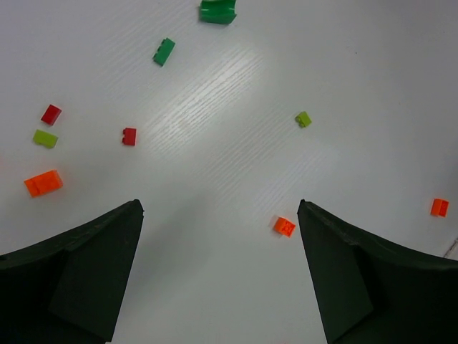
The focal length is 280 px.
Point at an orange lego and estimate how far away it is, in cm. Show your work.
Pixel: (48, 182)
Edge pixels: (40, 175), (47, 192)
Span in pixels = sqrt((47 - 40)^2 + (192 - 175)^2) = 18 px
Real span ≈ 1.6 cm
Depth = focal length * real span / span in pixels = 280 * 1.6 / 18 = 24.9 cm
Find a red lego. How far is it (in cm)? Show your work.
Pixel: (53, 111)
Edge pixels: (46, 122), (56, 107)
Span in pixels = sqrt((56 - 46)^2 + (122 - 107)^2) = 18 px
Real span ≈ 1.5 cm
Depth = focal length * real span / span in pixels = 280 * 1.5 / 18 = 23.3 cm
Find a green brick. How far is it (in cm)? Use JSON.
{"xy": [45, 139], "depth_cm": 23.9}
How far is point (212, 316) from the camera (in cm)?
30.5
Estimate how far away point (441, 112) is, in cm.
39.9
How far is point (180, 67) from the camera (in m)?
0.276
